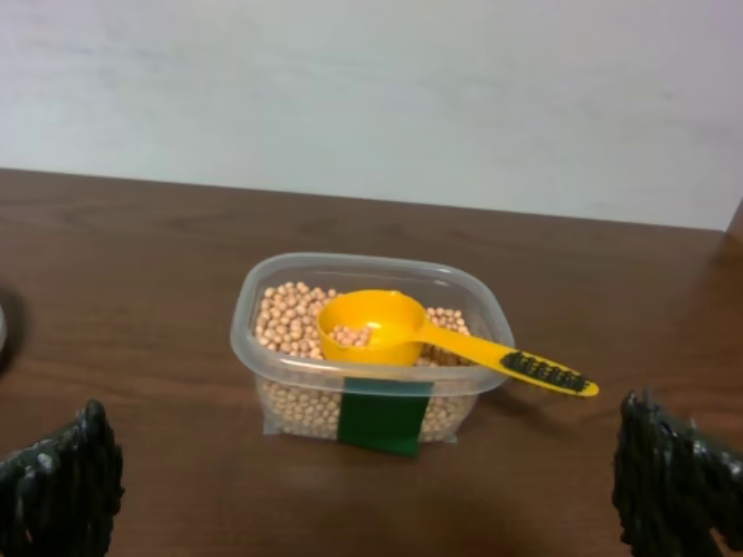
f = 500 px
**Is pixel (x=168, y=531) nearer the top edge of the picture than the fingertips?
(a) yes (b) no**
(b) no

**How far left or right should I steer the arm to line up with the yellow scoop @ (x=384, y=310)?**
0.6 inches right

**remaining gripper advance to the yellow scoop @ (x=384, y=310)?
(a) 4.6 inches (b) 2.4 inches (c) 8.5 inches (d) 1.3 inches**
(c) 8.5 inches

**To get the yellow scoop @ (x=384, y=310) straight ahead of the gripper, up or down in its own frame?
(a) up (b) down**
(b) down

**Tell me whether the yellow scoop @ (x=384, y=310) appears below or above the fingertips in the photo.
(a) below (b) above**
(b) above

